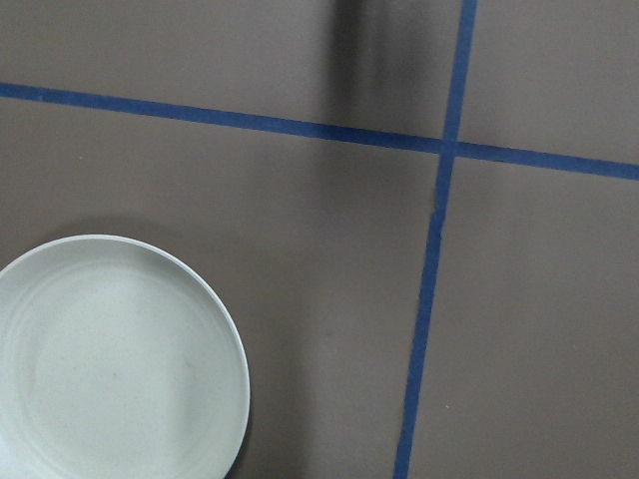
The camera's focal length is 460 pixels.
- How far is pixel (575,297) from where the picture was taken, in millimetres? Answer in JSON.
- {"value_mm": 301}
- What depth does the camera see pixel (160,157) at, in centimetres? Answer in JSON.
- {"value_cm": 31.5}
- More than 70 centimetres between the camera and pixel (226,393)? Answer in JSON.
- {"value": false}
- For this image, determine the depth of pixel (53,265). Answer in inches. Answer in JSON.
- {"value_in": 12.4}
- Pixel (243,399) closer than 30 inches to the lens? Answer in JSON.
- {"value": true}
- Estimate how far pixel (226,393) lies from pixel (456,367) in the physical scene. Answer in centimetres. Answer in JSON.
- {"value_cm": 15.6}
